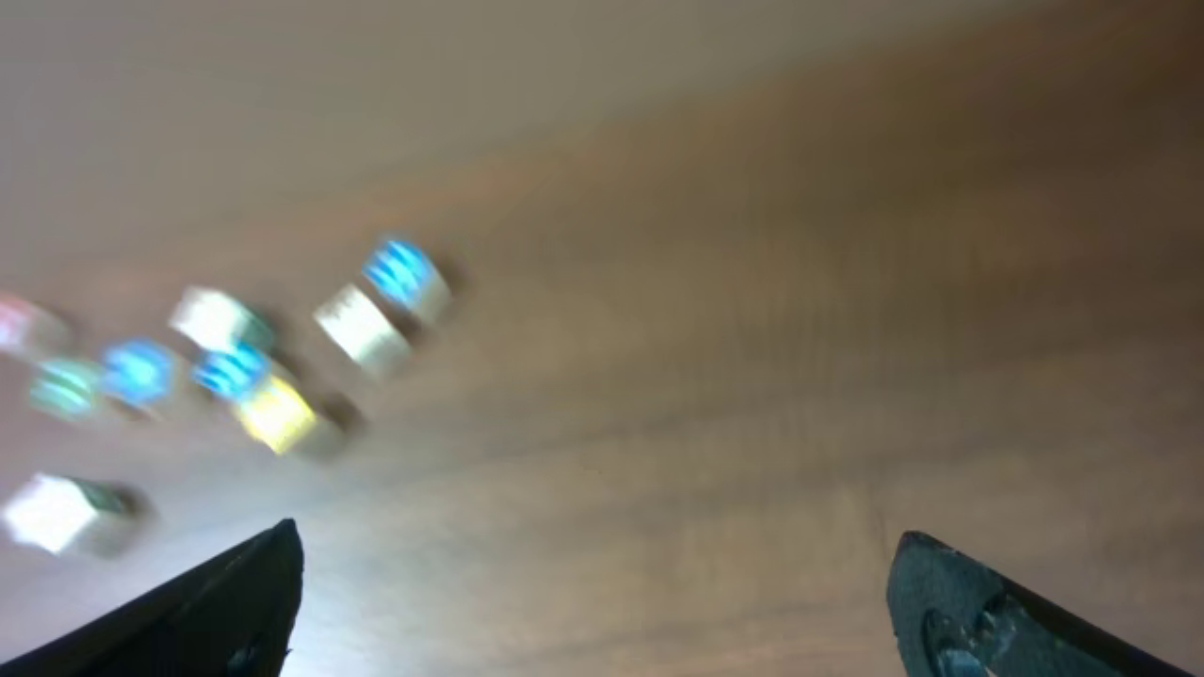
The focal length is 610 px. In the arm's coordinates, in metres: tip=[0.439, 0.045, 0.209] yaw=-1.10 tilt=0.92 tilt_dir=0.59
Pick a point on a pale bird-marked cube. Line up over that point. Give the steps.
Pale bird-marked cube: pixel (352, 320)
Spot straight below the gripper: (664, 623)
Error right in the picture ≈ -0.177 m
Error up in the picture ≈ 0.163 m
Picture right, in the arm's axes = (cos(yaw), sin(yaw)) = (cos(-1.10), sin(-1.10)) = (0.454, -0.891)
Picture up, in the arm's axes = (-sin(yaw), cos(yaw)) = (0.891, 0.454)
Move = error right × picture right + error up × picture up = -0.177 × (0.454, -0.891) + 0.163 × (0.891, 0.454) = (0.065, 0.232) m
Goal = tip + move = (0.439, 0.045) + (0.065, 0.232) = (0.504, 0.277) m
Length of the move = √(0.065² + 0.232²) = 0.241 m
Lined up to begin with (within 0.02 m)? 0.241 ≥ 0.02, so no
